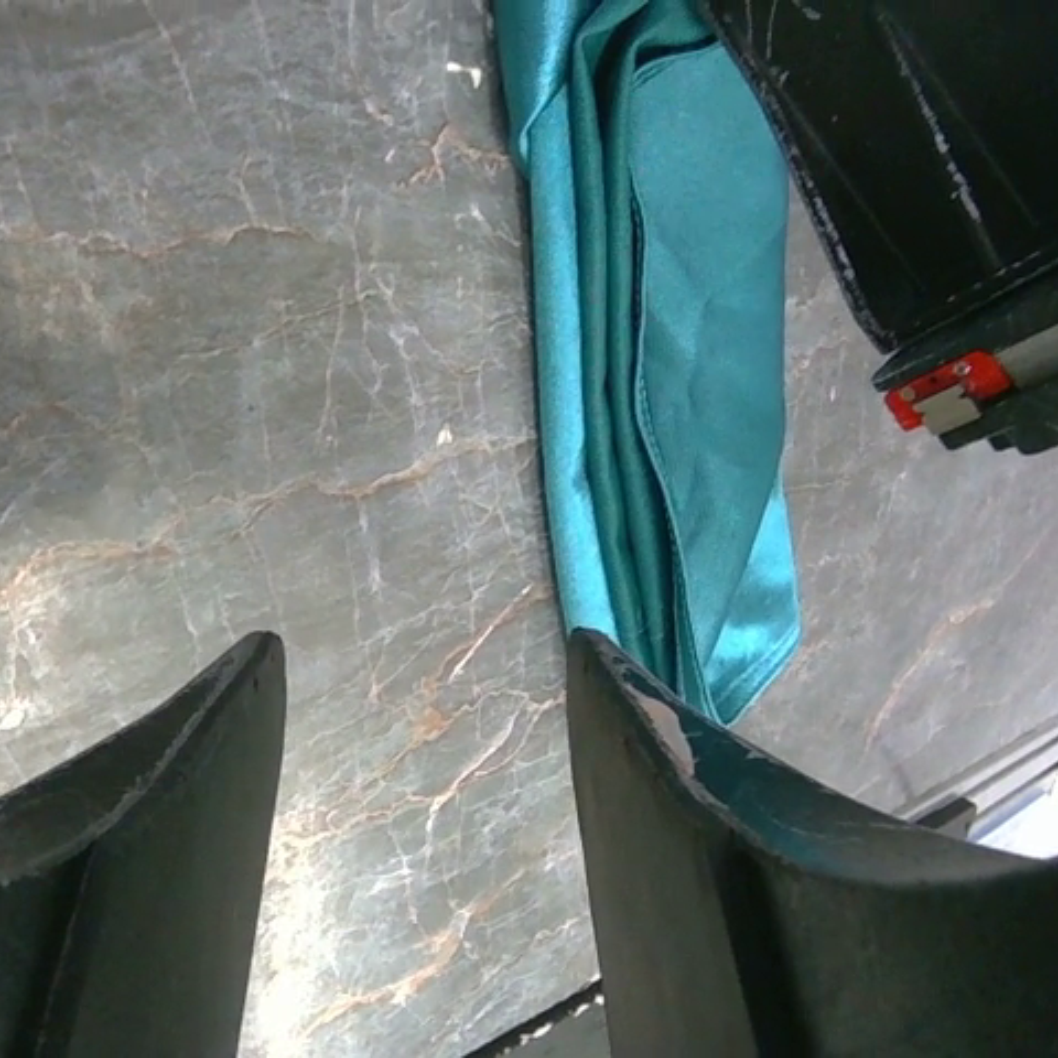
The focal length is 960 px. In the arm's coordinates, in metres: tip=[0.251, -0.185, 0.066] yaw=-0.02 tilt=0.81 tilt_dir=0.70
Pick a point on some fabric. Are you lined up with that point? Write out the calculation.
Fabric: pixel (655, 175)
Where the gripper would land, going straight down: (242, 540)
Gap right in the picture ≈ 0.103 m
Gap up in the picture ≈ 0.066 m
Picture right, in the arm's axes = (cos(yaw), sin(yaw)) = (cos(-0.02), sin(-0.02)) = (1.000, -0.020)
Picture up, in the arm's axes = (-sin(yaw), cos(yaw)) = (0.020, 1.000)
Move = gap right × picture right + gap up × picture up = 0.103 × (1.000, -0.020) + 0.066 × (0.020, 1.000) = (0.104, 0.064) m
Target = tip + move = (0.251, -0.185) + (0.104, 0.064) = (0.355, -0.121) m
Distance to move = √(0.104² + 0.064²) = 0.122 m
Lined up (within 0.02 m)? 0.122 ≥ 0.02, so no
